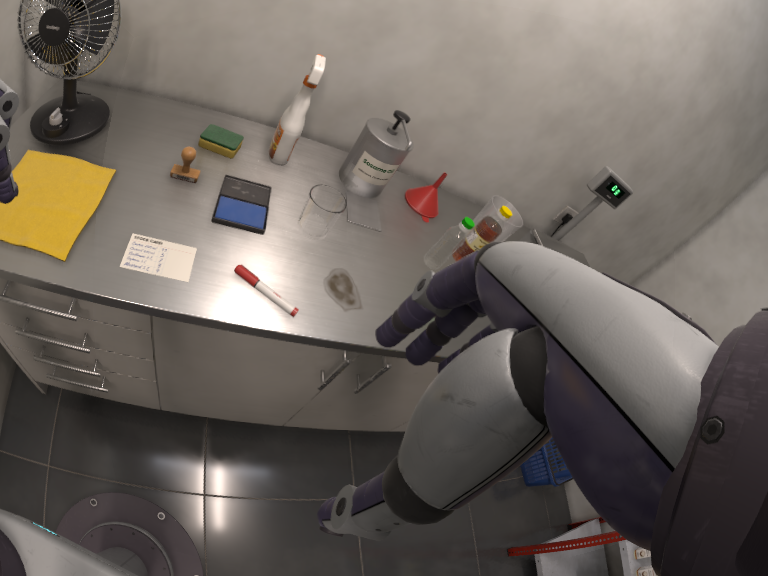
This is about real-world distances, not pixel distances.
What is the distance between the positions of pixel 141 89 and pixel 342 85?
1.813ft

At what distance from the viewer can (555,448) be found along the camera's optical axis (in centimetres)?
207.3

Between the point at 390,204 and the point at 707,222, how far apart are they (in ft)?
5.912

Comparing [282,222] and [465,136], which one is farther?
[465,136]

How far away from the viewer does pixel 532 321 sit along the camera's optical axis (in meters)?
0.083

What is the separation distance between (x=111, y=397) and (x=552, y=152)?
165.8cm

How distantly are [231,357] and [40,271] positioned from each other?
442mm

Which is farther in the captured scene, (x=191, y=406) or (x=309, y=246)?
(x=191, y=406)

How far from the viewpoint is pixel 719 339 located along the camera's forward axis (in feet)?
4.310

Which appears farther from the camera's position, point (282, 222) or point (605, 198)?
point (605, 198)

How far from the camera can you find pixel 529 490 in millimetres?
1782

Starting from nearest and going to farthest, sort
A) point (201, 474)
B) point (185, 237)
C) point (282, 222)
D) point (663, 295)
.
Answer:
point (185, 237), point (282, 222), point (201, 474), point (663, 295)

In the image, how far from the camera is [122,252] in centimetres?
52.2

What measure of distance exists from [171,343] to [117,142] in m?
0.465

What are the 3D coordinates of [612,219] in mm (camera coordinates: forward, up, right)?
(1383, 298, 994)

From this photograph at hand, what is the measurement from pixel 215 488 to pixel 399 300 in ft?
3.287

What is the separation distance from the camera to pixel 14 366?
2.878 feet

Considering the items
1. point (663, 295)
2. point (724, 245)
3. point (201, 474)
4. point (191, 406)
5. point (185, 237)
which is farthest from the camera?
point (663, 295)

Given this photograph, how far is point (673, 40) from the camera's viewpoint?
0.706 meters

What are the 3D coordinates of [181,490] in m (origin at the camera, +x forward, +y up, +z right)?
(1.040, -0.717, -0.717)

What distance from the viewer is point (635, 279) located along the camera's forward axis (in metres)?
1.828

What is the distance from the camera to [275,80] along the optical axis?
815mm

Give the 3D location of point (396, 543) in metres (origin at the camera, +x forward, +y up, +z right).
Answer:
(1.300, -1.072, 0.052)
